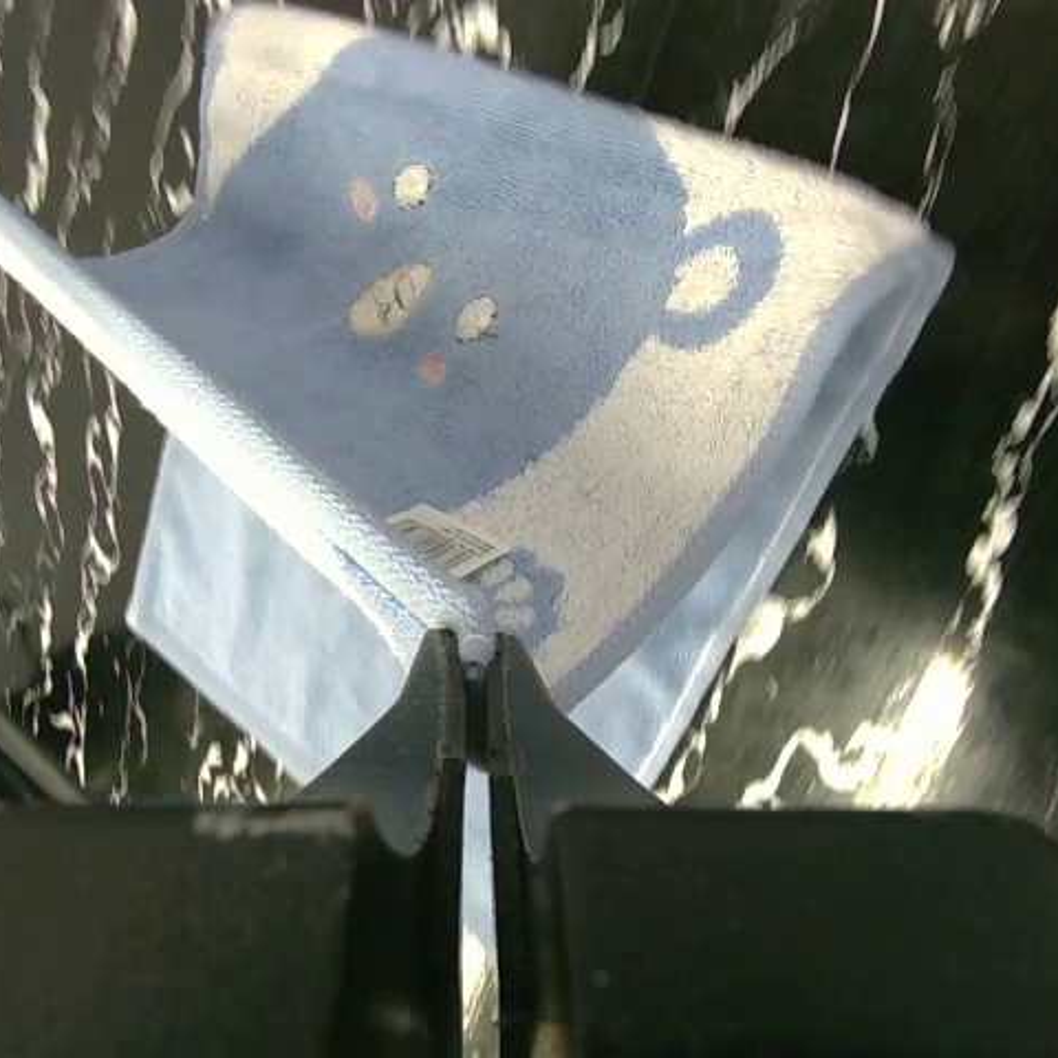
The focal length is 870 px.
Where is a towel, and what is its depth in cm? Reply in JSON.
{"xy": [497, 351], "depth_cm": 23.9}
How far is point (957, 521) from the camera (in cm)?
21.1
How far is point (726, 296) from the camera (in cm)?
20.6
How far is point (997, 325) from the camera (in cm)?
20.1
